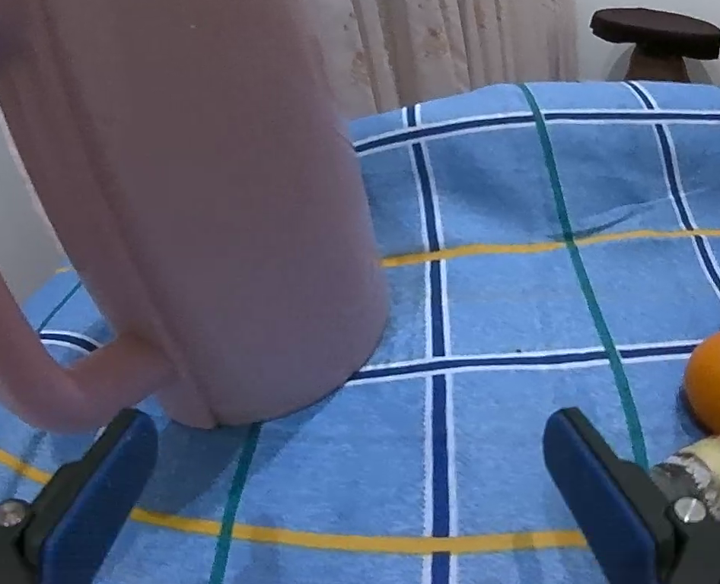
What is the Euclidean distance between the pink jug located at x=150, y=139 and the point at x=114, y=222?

Best guess: 2.9 cm.

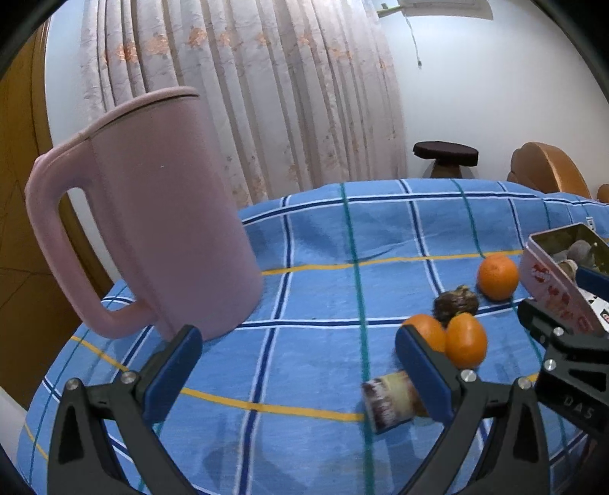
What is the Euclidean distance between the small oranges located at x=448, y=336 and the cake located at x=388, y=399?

Best guess: 6.4 cm.

